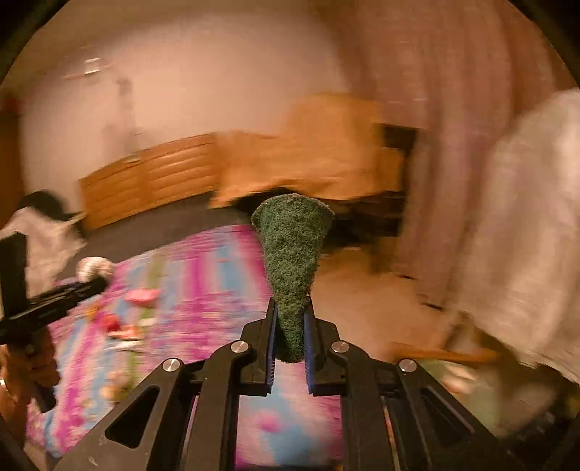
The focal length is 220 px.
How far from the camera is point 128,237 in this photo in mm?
1255

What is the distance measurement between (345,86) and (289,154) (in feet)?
3.21

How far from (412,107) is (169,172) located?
1.98 meters

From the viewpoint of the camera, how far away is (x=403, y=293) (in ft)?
4.11

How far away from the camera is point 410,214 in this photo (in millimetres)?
1164

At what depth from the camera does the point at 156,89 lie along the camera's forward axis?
1351mm

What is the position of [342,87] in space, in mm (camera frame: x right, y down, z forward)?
(510, -1538, 1698)

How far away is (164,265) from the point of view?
0.88 meters

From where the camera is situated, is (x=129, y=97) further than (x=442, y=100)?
Yes

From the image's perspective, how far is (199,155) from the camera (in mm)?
1743

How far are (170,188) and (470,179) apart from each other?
2.17m

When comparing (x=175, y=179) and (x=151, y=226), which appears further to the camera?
(x=175, y=179)

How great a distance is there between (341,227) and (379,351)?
3.193ft

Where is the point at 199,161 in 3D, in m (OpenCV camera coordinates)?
(-0.790, -0.757, 1.757)

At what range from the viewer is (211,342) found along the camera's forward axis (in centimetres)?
48.3

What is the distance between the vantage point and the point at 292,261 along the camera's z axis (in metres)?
0.11
